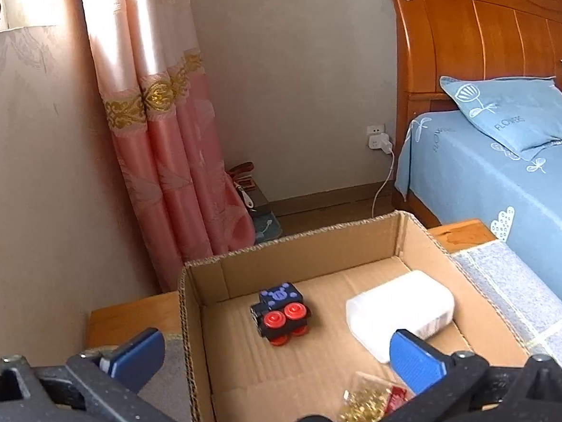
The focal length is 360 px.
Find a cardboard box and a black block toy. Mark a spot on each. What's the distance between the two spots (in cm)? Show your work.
Cardboard box: pixel (245, 383), depth ≈ 30.1 cm
Black block toy: pixel (280, 316), depth ≈ 32.2 cm
Offset across the image ≈ 6.6 cm
Depth offset = 32.2 − 30.1 = 2.1 cm
Distance = √(offset across the image² + depth offset²) = √(6.6² + 2.1²) = 6.9 cm
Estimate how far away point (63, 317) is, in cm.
34.3
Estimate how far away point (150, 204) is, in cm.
62.8
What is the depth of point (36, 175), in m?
0.33
